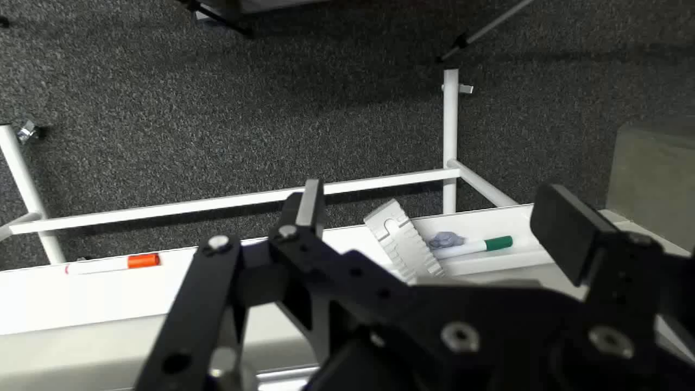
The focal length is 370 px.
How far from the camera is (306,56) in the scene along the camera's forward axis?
1.121 meters

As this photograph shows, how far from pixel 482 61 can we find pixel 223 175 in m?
0.901

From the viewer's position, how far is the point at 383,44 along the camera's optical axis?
1.121 m

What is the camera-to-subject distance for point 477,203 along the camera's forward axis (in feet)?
4.285

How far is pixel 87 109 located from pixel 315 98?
695mm

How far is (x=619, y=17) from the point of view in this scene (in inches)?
44.87

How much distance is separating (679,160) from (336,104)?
3.274ft

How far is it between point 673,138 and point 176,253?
134.4cm

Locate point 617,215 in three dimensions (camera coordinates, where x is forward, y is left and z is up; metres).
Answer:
(1.284, -0.951, -0.071)

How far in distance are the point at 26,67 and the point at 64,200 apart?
41.2 cm

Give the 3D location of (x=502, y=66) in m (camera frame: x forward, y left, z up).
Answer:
(1.163, -0.502, 0.402)

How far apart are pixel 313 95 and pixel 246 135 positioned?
0.249 m

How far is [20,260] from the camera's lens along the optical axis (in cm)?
127.8

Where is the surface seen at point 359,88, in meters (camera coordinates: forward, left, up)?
(1.158, -0.055, 0.332)

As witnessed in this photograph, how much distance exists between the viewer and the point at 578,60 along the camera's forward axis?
3.846 feet

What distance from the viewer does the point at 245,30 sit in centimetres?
105.9

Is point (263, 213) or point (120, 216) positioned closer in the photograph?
point (120, 216)

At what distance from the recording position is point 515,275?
1.949ft

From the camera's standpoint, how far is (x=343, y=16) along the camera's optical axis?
3.580ft
